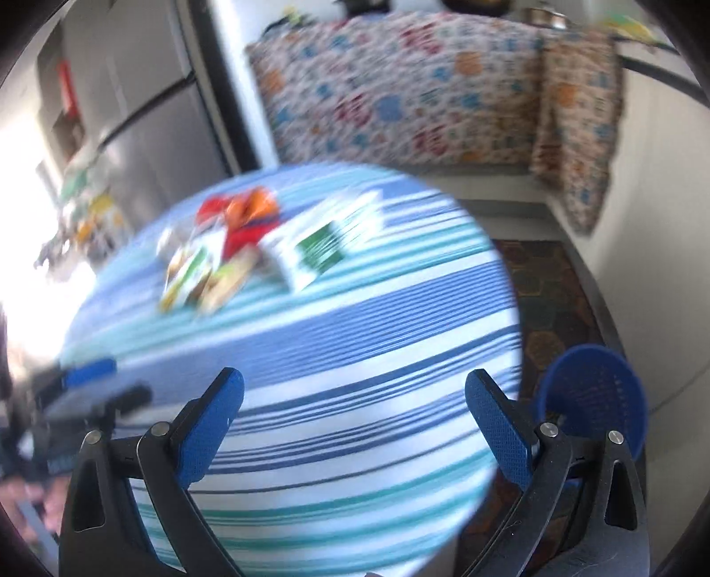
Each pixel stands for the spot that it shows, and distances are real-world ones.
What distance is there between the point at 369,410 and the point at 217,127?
0.99 m

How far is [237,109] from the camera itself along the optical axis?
0.69 meters

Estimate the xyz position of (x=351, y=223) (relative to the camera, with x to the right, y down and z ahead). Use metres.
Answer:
(-0.002, -0.066, 0.248)

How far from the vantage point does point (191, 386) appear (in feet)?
0.65

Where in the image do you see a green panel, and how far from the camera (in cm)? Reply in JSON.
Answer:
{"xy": [328, 242], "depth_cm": 23.8}

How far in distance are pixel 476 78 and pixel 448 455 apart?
90.6 cm

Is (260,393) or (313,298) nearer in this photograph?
(260,393)

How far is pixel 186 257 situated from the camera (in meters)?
0.25

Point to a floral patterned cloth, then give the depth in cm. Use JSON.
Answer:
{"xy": [399, 89], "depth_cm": 64.7}

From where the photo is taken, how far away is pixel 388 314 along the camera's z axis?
21.8cm

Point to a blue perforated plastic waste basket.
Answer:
(595, 399)

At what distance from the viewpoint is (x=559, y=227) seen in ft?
2.71

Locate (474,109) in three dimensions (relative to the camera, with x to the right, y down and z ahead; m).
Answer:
(0.374, -0.572, 0.647)

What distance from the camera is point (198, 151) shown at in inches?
32.32

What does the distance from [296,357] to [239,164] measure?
0.91 m

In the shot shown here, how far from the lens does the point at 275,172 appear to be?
491mm

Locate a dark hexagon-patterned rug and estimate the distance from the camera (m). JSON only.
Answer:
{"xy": [546, 292], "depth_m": 0.715}

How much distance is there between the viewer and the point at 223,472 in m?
0.15

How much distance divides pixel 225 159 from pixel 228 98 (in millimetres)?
244

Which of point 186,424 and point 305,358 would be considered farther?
point 305,358

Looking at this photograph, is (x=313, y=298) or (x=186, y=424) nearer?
(x=186, y=424)
